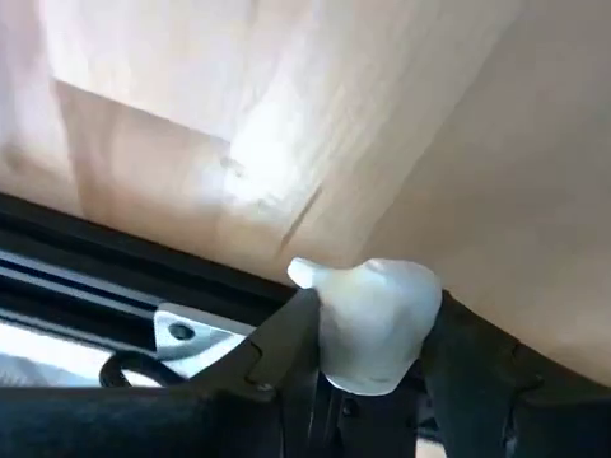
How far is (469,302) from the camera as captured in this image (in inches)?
5.76

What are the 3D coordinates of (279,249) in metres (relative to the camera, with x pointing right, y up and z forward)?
(-0.009, -0.007, 0.145)

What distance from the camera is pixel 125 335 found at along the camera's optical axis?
179 mm

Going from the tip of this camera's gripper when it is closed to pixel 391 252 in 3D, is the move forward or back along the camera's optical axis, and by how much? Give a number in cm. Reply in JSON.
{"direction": "forward", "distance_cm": 2.6}

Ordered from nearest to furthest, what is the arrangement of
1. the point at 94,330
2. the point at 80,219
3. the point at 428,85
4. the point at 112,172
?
the point at 428,85
the point at 112,172
the point at 80,219
the point at 94,330

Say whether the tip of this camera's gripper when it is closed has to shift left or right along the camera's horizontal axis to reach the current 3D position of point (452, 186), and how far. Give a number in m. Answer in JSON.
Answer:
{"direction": "right", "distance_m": 0.021}

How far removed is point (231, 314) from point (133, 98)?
0.249 feet

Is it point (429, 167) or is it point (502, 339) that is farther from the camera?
point (429, 167)

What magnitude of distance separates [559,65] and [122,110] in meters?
0.104

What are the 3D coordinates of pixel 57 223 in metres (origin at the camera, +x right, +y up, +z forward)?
(-0.085, 0.002, 0.147)

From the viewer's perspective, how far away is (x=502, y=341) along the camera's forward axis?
2.79 inches

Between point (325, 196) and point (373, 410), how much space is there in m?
0.073

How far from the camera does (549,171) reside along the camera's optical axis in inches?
3.83

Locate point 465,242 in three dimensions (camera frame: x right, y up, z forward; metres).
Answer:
(0.049, -0.004, 0.123)

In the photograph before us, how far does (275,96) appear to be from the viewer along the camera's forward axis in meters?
0.098

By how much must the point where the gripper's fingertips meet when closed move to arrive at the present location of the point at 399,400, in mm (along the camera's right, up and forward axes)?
(14, -39, 30)

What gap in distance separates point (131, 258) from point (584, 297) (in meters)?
0.155

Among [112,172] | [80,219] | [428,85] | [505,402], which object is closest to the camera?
[505,402]

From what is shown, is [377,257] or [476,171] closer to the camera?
[476,171]

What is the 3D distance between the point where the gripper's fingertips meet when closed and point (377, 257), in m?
0.031

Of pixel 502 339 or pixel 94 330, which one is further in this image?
pixel 94 330

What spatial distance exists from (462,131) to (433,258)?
5.0cm

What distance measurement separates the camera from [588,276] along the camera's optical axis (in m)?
0.123

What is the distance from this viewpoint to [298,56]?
89 millimetres

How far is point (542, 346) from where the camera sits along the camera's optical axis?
15.8 centimetres

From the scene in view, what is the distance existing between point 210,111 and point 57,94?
42mm

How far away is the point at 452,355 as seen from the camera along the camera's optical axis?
3.05 inches
